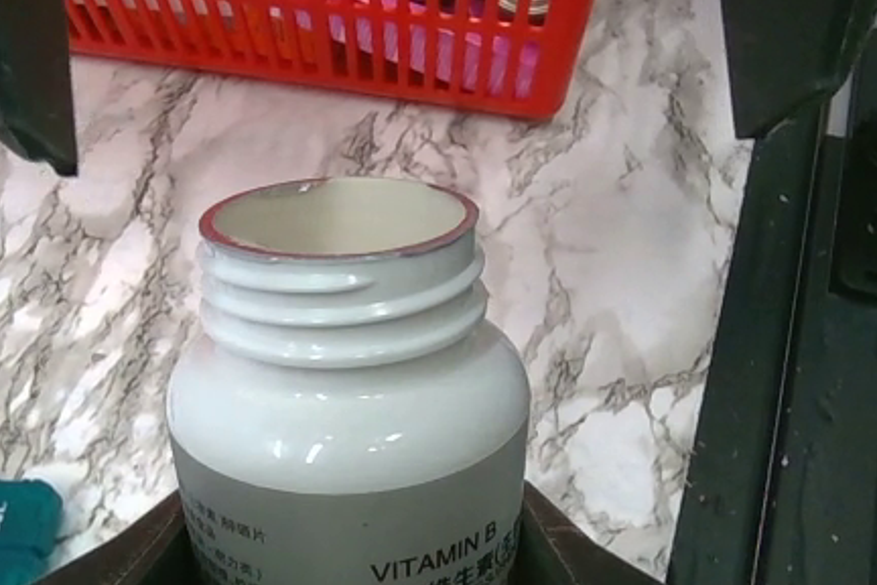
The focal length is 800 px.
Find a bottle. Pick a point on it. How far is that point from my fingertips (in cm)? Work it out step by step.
Where the fingertips would meet: pixel (365, 500), depth ≈ 14.9 cm
Bottle: pixel (350, 401), depth ≈ 9.2 cm
Ahead = object depth - fingertip depth = 9.2 - 14.9 = -5.7 cm
Right of the fingertips ≈ 0.1 cm
Down from the fingertips ≈ -1.9 cm
Total distance = √(ahead² + right² + down²) = √((-5.7)² + 0.1² + (-1.9)²) = 6.0 cm
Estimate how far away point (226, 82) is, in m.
0.47
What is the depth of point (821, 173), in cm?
41.9
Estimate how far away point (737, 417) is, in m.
0.35
